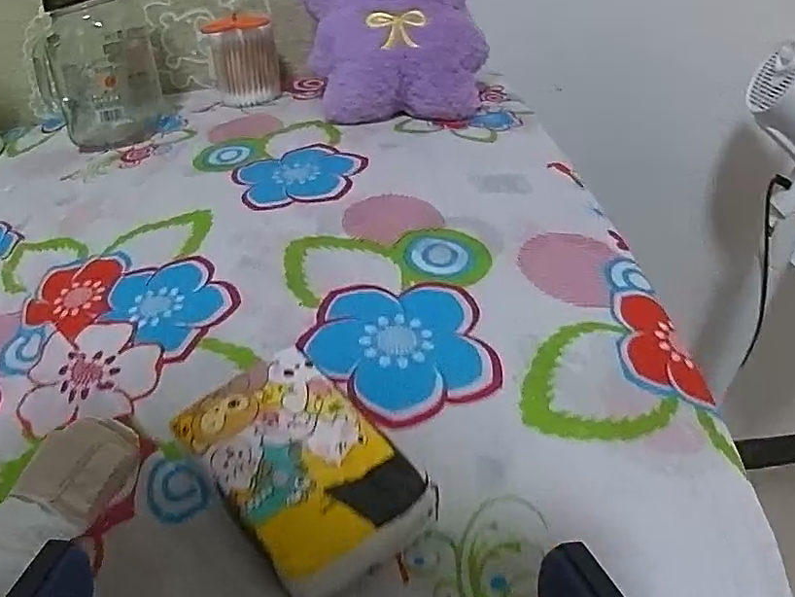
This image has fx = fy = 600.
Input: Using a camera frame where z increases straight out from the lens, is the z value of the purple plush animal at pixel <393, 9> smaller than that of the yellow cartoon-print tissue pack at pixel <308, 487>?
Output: no
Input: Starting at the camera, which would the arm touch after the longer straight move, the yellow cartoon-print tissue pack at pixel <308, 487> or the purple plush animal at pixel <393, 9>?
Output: the purple plush animal
